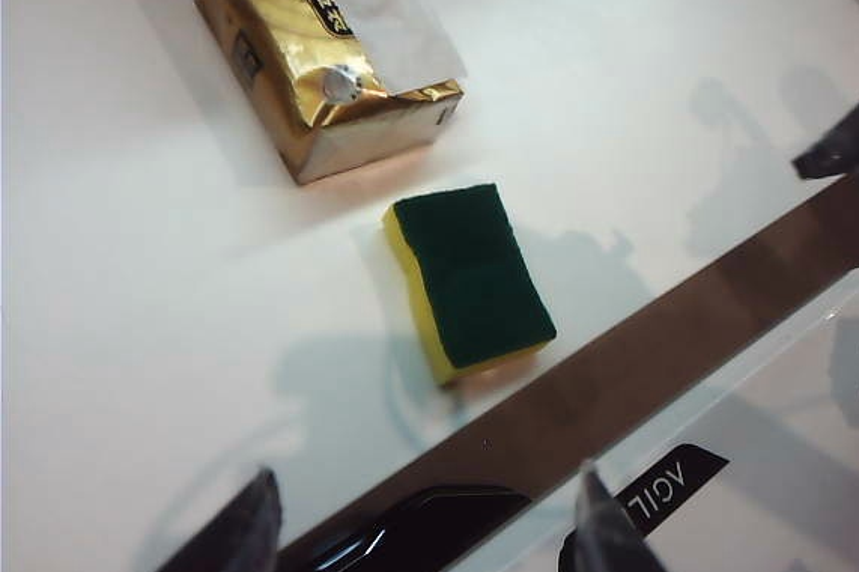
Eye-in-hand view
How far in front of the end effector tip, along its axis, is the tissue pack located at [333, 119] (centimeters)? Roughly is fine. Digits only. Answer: 28
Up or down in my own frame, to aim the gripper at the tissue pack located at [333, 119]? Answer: down
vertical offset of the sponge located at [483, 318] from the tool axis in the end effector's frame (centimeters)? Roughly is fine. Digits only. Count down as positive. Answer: +15
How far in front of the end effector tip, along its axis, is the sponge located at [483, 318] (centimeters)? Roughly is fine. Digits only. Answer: 24
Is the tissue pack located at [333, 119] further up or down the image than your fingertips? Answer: up
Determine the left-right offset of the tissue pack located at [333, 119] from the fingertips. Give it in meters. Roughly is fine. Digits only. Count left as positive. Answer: +0.08
